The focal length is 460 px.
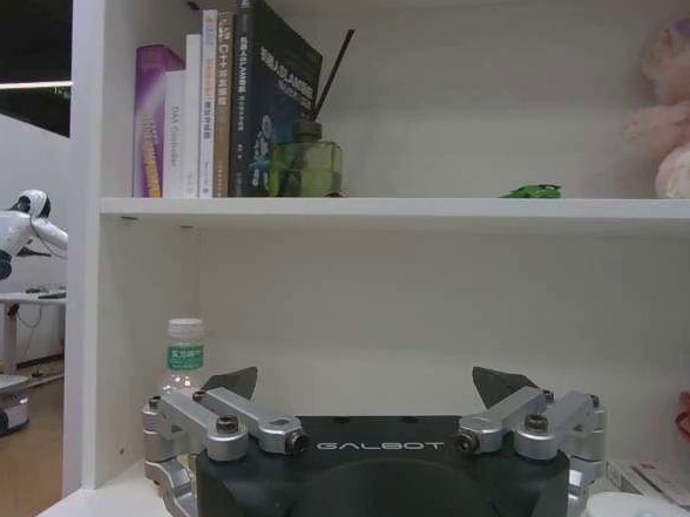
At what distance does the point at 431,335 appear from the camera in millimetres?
695

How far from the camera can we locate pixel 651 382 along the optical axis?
642 mm

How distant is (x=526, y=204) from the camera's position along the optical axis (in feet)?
1.474

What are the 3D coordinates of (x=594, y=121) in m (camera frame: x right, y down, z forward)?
(0.353, -0.194, 0.660)

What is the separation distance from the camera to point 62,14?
4813mm

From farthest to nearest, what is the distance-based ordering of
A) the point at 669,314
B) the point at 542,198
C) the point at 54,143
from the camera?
the point at 54,143, the point at 669,314, the point at 542,198

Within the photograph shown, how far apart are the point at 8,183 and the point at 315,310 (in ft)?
13.845

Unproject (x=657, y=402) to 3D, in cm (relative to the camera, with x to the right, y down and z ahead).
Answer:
(43.5, 20.1, 64.0)

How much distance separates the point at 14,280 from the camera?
3691mm

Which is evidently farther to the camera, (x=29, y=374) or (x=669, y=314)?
(x=29, y=374)

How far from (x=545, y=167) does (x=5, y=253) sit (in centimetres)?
292.1

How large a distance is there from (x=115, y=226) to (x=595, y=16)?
70.9 cm

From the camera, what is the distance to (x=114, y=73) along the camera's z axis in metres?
0.555

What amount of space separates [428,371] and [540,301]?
191 mm

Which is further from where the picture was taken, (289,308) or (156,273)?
(289,308)

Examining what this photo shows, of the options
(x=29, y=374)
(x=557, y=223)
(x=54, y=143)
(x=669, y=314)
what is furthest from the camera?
(x=54, y=143)

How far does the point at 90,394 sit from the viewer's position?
52.8 cm

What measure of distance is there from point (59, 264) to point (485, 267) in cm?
438.9

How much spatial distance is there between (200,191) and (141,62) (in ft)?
0.616

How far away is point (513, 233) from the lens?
65.5 centimetres

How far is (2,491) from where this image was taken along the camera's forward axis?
1.903 meters

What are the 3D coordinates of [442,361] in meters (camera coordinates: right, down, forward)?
(0.146, 0.155, 0.691)

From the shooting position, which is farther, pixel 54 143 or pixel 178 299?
pixel 54 143
